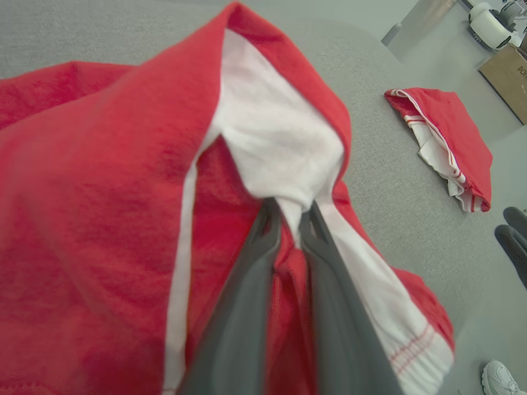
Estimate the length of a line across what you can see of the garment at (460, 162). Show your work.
Physical size ≈ 19.8 cm
Endpoints: (416, 88), (488, 209)
Size in pixels = sqrt((488 - 416)^2 + (209 - 88)^2) = 141 px
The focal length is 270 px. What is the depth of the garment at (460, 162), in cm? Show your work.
Distance = focal length * physical size / size in pixels = 270 * 19.8 / 141 = 37.9 cm
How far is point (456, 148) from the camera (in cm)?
37.2
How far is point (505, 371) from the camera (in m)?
0.698
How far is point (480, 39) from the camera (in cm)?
236.6
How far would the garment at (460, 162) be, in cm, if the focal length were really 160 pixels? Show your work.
Distance = focal length * physical size / size in pixels = 160 * 19.8 / 141 = 22.5 cm
